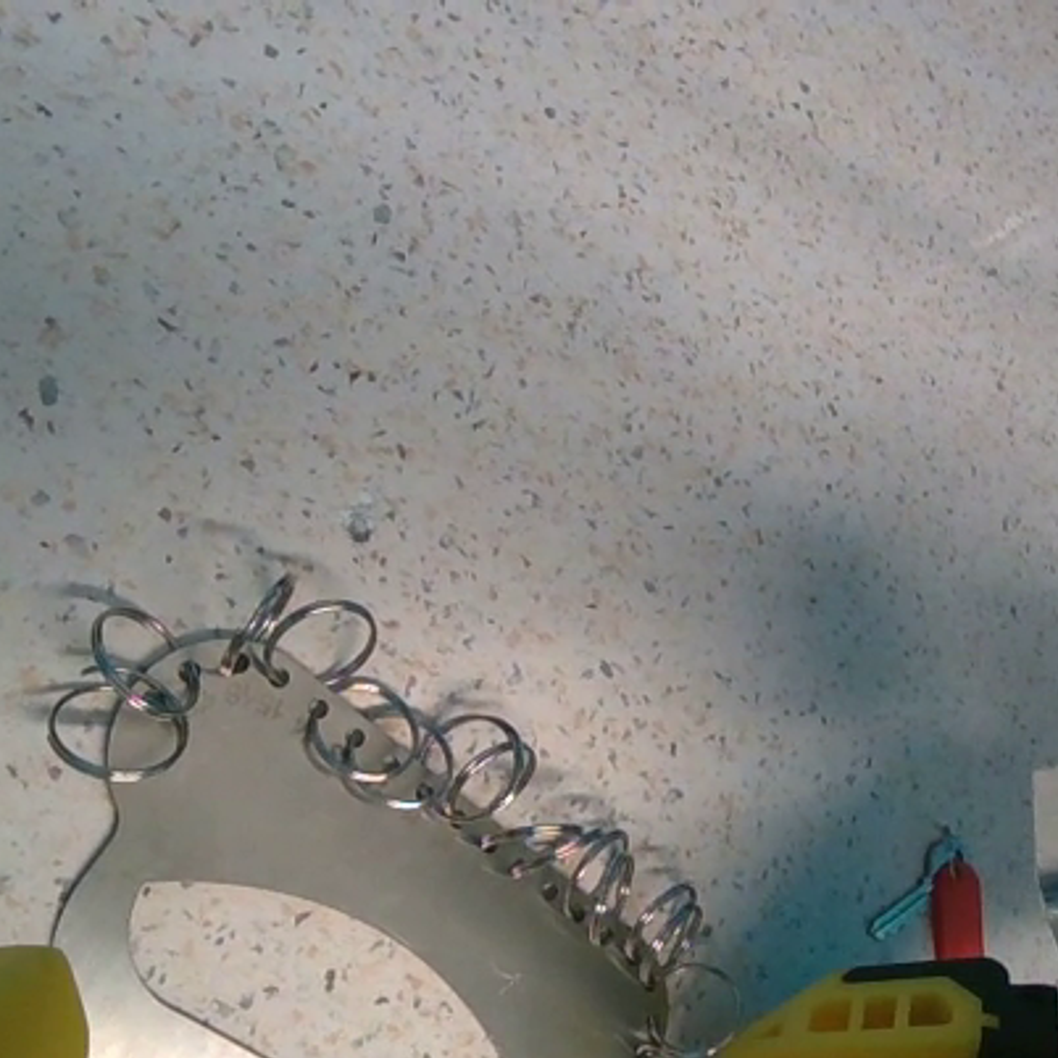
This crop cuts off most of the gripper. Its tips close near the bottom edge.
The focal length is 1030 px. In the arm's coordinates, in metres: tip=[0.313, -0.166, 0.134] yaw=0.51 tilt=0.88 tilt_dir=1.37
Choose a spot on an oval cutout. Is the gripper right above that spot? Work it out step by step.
Oval cutout: pixel (296, 980)
Where the gripper would land: (174, 894)
Offset right in the image ≈ 0.025 m
Offset up in the image ≈ -0.017 m
Image right, in the arm's axes = (cos(yaw), sin(yaw)) = (cos(0.51), sin(0.51)) = (0.873, 0.488)
Image up, in the arm's axes = (-sin(yaw), cos(yaw)) = (-0.488, 0.873)
Move = offset right * image right + offset up * image up = 0.025 * (0.873, 0.488) + (-0.017) * (-0.488, 0.873) = (0.030, -0.003) m
New position = tip + move = (0.313, -0.166) + (0.030, -0.003) = (0.343, -0.169) m
Length of the move = sqrt(0.030^2 + (-0.003)^2) = 0.030 m
Lined up (within 0.02 m)? 0.030 >= 0.02, so no
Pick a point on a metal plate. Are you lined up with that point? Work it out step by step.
Metal plate: pixel (243, 814)
Where the gripper would land: (174, 894)
Offset right in the image ≈ 0.013 m
Offset up in the image ≈ 0.015 m
Image right, in the arm's axes = (cos(yaw), sin(yaw)) = (cos(0.51), sin(0.51)) = (0.873, 0.488)
Image up, in the arm's axes = (-sin(yaw), cos(yaw)) = (-0.488, 0.873)
Move = offset right * image right + offset up * image up = 0.013 * (0.873, 0.488) + 0.015 * (-0.488, 0.873) = (0.004, 0.019) m
New position = tip + move = (0.313, -0.166) + (0.004, 0.019) = (0.317, -0.147) m
Length of the move = sqrt(0.004^2 + 0.019^2) = 0.019 m
Lined up (within 0.02 m)? 0.019 < 0.02, so yes
